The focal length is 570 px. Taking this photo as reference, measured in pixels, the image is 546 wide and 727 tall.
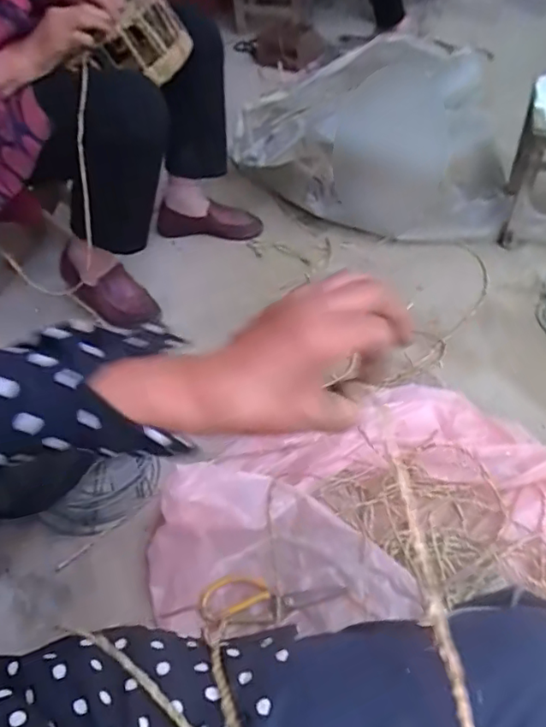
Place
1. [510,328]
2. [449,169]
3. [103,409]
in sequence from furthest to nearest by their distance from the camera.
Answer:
1. [449,169]
2. [510,328]
3. [103,409]

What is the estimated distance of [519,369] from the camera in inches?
42.62

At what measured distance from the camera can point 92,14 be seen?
2.746ft

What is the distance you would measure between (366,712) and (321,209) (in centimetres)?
117.4

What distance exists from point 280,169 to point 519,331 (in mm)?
626

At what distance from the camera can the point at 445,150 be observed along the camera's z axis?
1275mm

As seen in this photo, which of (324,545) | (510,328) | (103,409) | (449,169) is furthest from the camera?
(449,169)

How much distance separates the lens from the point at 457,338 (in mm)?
1151

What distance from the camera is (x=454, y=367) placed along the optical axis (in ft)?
3.61

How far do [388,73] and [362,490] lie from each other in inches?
41.08

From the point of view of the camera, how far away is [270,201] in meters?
1.36

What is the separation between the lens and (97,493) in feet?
2.83

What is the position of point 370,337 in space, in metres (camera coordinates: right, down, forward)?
(0.054, -0.014, 0.316)

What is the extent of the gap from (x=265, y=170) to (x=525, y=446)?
31.80 inches

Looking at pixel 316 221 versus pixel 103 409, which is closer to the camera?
pixel 103 409

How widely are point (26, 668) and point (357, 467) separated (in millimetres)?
615

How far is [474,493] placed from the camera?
34.98 inches

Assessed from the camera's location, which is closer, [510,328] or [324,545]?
[324,545]

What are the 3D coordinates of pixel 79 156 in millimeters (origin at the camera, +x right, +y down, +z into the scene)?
(-309, -329, 908)

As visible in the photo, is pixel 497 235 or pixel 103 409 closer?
pixel 103 409

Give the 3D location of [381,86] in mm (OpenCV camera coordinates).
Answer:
(262, -671, 1382)

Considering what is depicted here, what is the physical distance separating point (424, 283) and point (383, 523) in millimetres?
604

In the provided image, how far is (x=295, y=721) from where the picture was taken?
327mm
